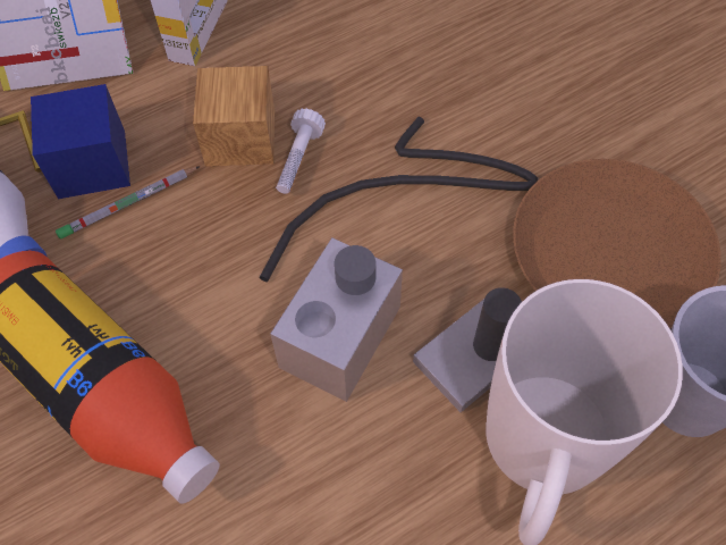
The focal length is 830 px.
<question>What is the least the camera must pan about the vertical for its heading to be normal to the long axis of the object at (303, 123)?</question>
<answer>75 deg</answer>
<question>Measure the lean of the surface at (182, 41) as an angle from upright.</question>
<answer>0 deg</answer>
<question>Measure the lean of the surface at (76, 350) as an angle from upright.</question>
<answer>86 deg</answer>
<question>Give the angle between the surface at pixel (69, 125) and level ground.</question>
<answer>0 deg</answer>
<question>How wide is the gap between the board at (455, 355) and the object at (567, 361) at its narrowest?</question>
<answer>0.2 inches</answer>
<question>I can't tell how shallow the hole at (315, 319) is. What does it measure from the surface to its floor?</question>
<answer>0.6 inches</answer>
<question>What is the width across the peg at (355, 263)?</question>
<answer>1.0 inches</answer>
